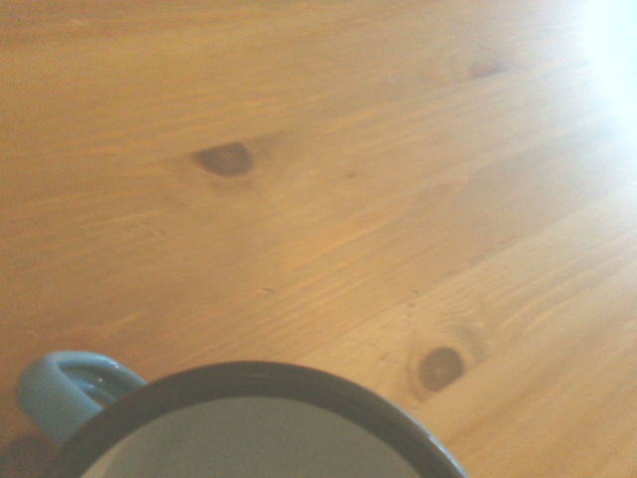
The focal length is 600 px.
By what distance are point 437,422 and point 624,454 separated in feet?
0.511

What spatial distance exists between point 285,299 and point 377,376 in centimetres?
6.0

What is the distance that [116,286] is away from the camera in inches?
8.62

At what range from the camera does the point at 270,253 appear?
25.5cm

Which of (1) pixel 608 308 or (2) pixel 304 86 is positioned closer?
(2) pixel 304 86

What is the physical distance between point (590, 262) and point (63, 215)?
0.315m

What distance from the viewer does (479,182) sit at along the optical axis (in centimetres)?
33.7

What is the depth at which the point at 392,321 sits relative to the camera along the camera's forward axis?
0.288m

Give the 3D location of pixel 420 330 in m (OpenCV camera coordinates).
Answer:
(0.052, 0.041, 0.297)

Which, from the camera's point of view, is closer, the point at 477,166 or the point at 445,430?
the point at 445,430

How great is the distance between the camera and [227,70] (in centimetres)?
25.4

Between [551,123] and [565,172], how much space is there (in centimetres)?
3.2

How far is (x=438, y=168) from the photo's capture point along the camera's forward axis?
319 millimetres

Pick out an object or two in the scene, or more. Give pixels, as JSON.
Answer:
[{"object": "mug", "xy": [259, 393]}, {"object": "light-blue handle", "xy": [65, 383]}]

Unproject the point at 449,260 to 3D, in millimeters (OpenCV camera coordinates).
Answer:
(70, 7, 315)

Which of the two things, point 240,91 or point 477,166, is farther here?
point 477,166

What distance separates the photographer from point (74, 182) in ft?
0.703

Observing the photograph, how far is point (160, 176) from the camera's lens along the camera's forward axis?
232 mm
